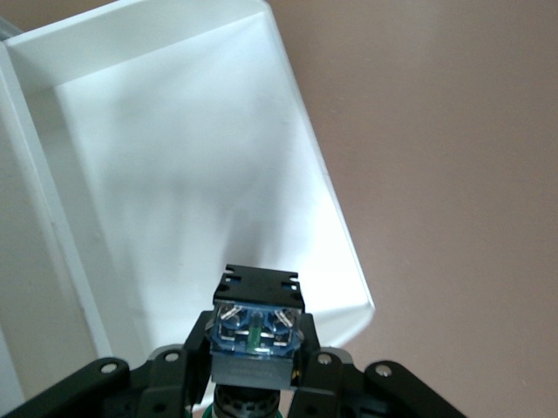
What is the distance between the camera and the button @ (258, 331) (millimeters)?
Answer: 125 mm
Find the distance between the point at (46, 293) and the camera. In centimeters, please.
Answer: 23 cm
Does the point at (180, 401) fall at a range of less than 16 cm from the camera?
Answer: Yes
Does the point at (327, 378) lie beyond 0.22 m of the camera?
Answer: No
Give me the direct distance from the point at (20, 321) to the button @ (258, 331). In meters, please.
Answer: 0.18 m
